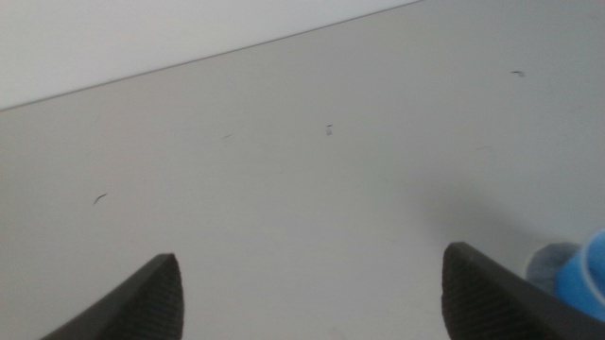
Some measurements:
Q1. Could you tell me how far apart the point at <86, 301> and the point at <485, 116> really are? A rough figure will do. Write numbers in words.
A1. forty-four centimetres

Q2. Could you estimate how far the point at <485, 116> is from the camera? A rough figure will do. Write numbers in words.
A2. forty-six centimetres

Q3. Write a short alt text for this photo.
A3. Gripper above a mostly bare, marked grey surface

Q4. Which is closer to where the photo was taken from, the spot near <547, 264> or the spot near <587, 281>?
A4. the spot near <587, 281>

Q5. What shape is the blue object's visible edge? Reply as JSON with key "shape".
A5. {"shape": "curved"}

Q6. how far the spot near <547, 264> from the spot near <587, 281>
A rough figure will do. Write numbers in words.
A6. five centimetres

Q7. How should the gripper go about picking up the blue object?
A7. Move right to centre it, then grip gently

